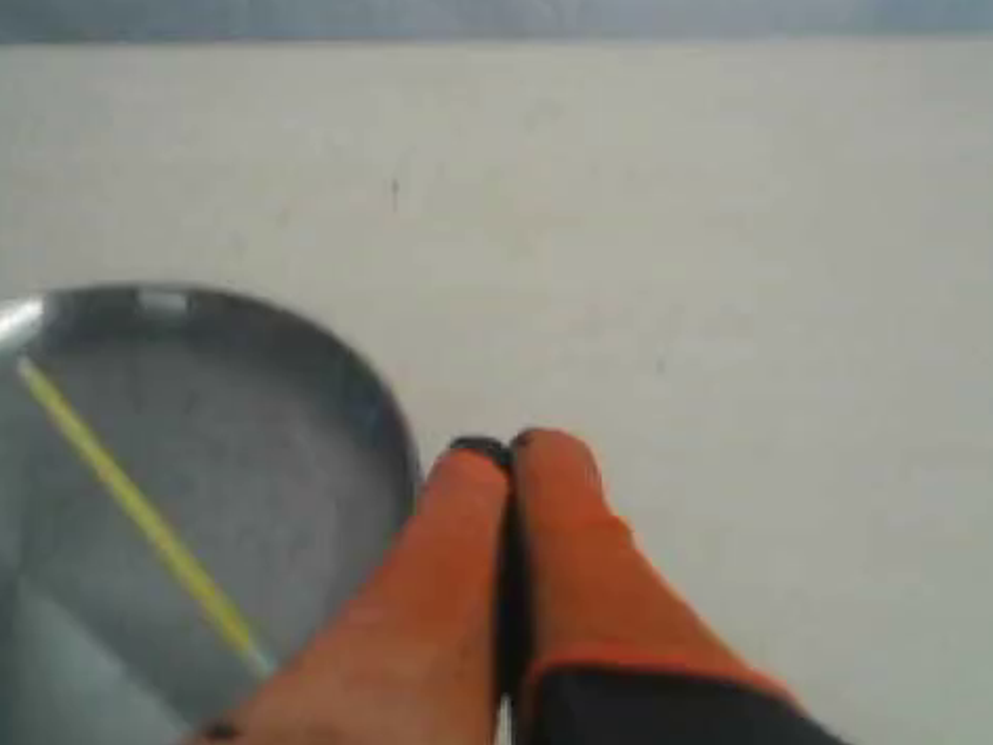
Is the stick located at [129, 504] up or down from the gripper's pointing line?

down

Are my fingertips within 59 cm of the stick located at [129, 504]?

yes

